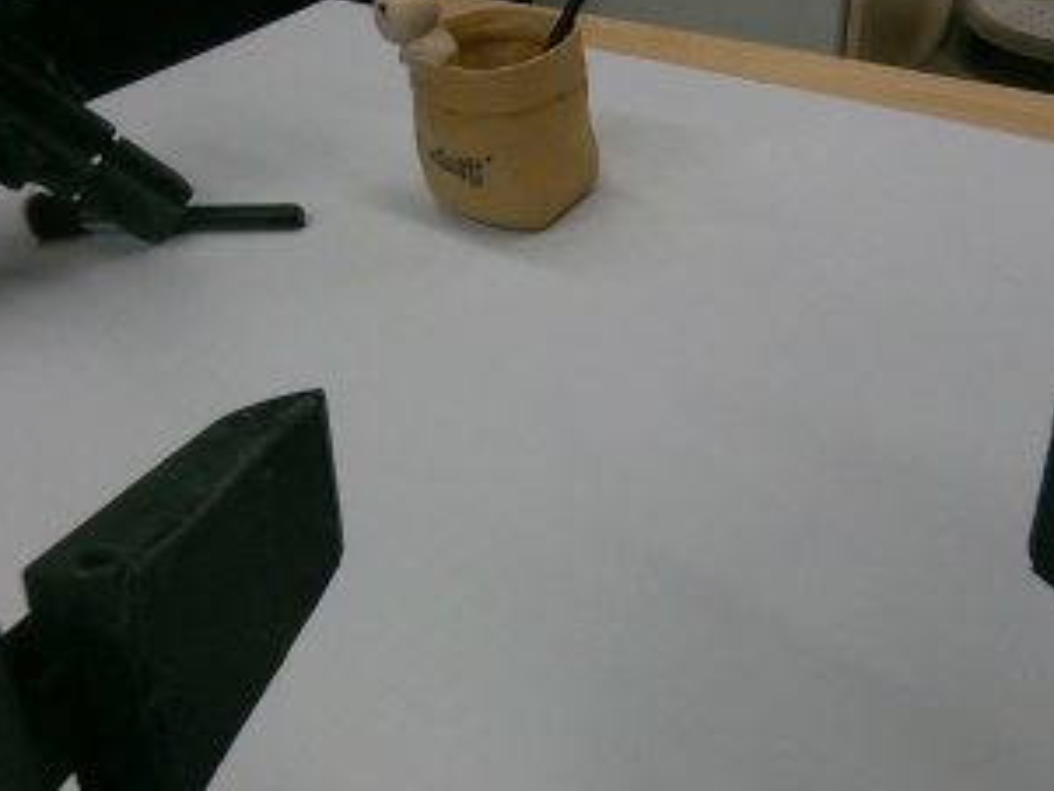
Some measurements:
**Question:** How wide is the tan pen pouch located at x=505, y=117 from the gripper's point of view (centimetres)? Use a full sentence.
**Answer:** The width across the tan pen pouch located at x=505, y=117 works out to 7.5 cm.

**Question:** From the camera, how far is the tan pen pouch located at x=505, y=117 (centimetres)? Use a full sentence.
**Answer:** From the viewpoint of this photo, the tan pen pouch located at x=505, y=117 is 31.2 cm away.

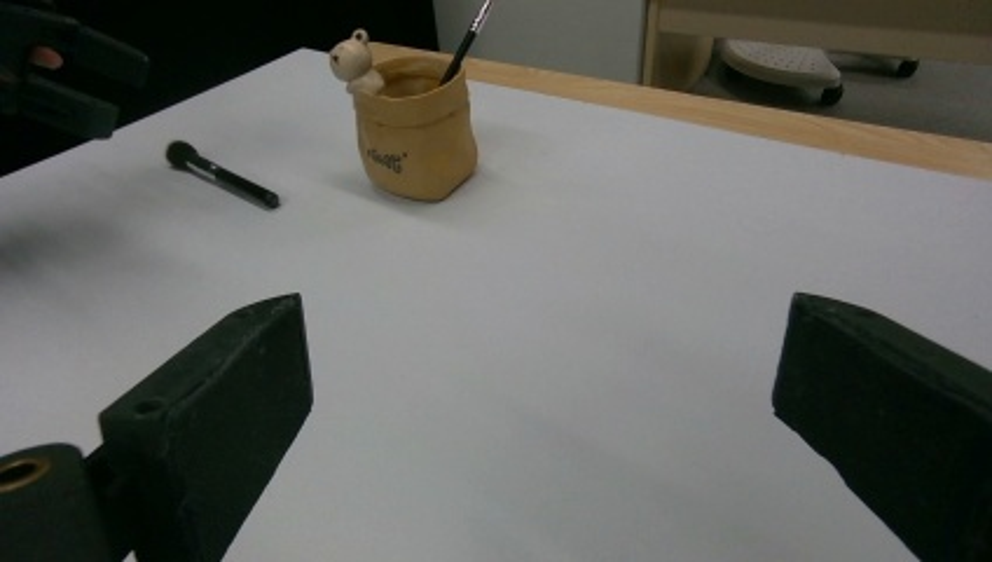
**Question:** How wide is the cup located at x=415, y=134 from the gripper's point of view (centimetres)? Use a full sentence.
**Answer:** The width across the cup located at x=415, y=134 works out to 7.3 cm.

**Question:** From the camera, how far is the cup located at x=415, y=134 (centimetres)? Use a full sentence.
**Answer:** From the viewpoint of this photo, the cup located at x=415, y=134 is 32.3 cm away.

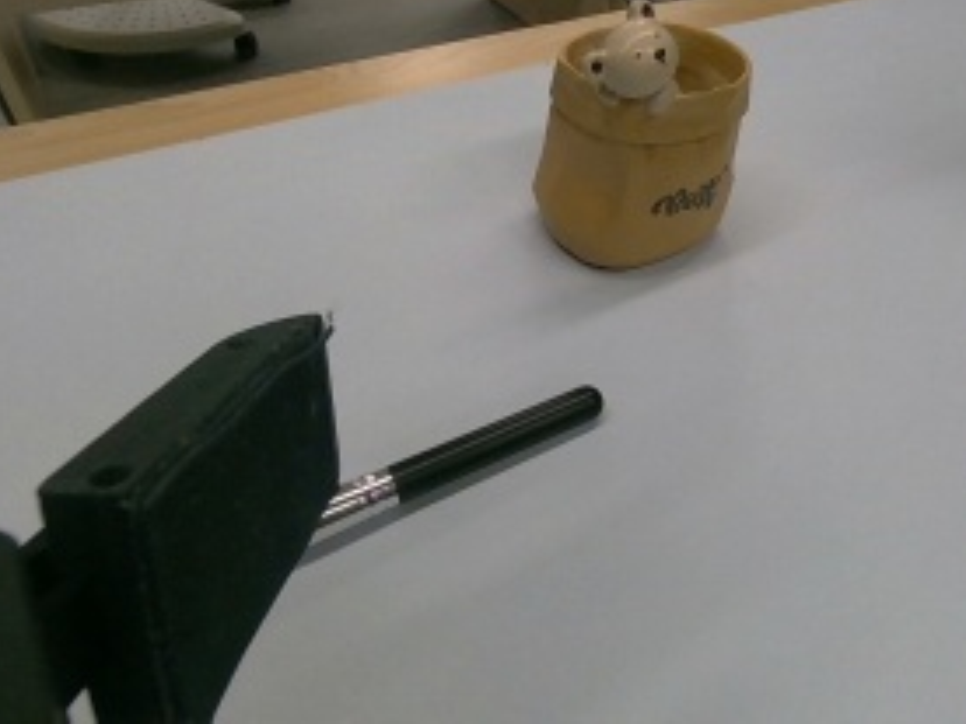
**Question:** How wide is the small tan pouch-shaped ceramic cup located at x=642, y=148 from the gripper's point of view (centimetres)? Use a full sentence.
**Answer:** The width across the small tan pouch-shaped ceramic cup located at x=642, y=148 works out to 7.5 cm.

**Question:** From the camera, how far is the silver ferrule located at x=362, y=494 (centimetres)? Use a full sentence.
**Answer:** From the viewpoint of this photo, the silver ferrule located at x=362, y=494 is 21.8 cm away.

